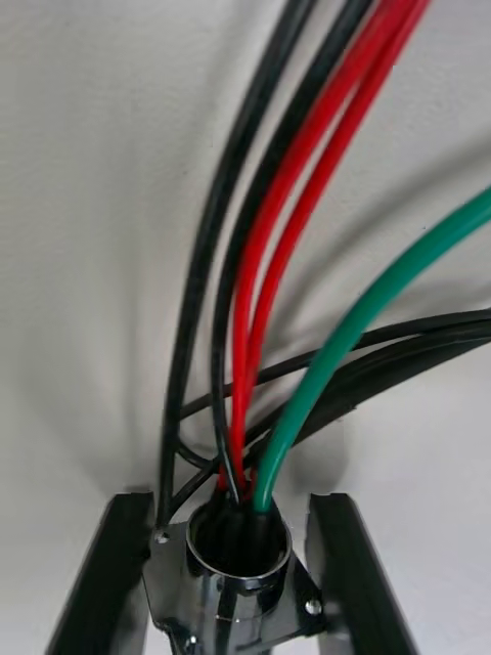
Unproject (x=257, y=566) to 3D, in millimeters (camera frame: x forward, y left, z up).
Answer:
(93, -4, -56)

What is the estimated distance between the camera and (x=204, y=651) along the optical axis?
9.0 cm

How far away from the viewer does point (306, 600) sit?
95mm

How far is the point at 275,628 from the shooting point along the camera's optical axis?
3.61 inches

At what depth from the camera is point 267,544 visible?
94mm

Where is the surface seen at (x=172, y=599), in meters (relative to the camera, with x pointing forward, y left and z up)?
(0.094, 0.017, -0.065)

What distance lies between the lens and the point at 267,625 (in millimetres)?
93

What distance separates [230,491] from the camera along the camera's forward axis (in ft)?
0.317

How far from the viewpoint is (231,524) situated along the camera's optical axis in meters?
0.094

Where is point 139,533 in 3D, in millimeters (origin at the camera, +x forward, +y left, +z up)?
(92, 24, -48)

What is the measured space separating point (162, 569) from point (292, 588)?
0.032 meters

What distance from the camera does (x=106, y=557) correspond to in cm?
8.5

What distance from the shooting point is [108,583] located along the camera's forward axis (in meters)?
0.080
